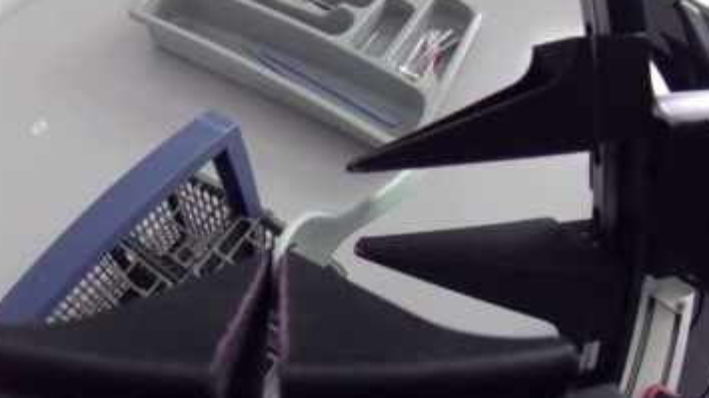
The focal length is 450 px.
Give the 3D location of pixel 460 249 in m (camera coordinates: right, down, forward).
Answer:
(0.032, 0.015, 0.134)

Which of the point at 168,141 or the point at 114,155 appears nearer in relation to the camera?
the point at 168,141

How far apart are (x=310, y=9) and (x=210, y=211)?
0.356 m

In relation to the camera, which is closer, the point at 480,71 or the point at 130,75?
the point at 130,75

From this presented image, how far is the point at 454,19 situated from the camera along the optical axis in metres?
0.569

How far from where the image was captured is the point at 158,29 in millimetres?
436

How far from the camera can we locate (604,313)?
12.7 cm

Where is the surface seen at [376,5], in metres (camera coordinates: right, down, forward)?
(0.031, -0.230, 0.507)

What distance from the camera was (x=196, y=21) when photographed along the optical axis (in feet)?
1.687

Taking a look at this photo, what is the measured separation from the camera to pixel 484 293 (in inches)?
5.22

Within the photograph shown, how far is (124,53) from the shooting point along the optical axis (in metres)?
0.480

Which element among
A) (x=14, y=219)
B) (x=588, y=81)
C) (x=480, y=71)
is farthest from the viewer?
(x=480, y=71)

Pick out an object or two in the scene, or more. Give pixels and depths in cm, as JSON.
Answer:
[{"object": "grey drawer organizer", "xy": [206, 9], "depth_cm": 49.7}]

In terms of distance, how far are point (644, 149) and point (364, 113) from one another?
1.232ft

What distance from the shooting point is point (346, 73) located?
1.563 ft

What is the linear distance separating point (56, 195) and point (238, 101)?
215 millimetres

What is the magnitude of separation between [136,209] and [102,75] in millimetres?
404

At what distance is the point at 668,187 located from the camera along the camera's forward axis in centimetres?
10.9
